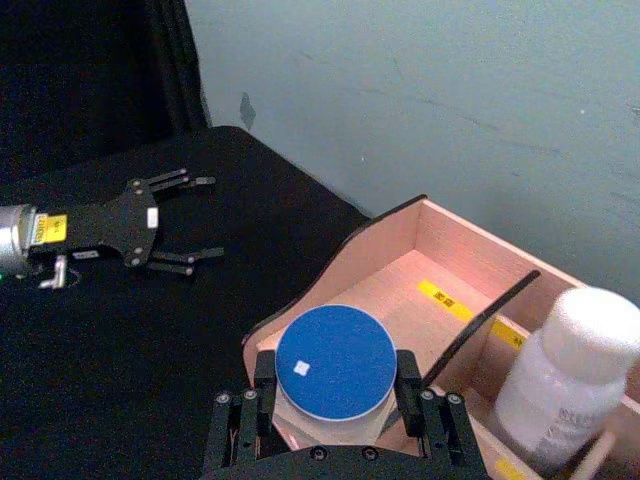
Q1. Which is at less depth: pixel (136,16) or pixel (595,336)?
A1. pixel (595,336)

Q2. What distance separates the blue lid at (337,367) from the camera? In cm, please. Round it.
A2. 15 centimetres

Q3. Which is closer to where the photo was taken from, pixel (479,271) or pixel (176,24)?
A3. pixel (479,271)

